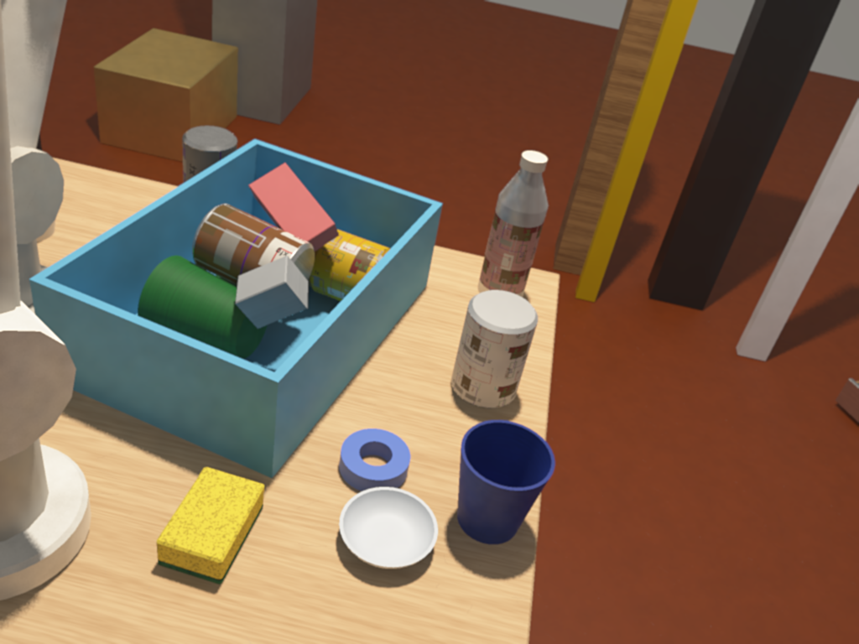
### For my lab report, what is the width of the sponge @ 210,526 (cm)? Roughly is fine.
6

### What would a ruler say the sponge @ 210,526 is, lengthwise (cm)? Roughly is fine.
9

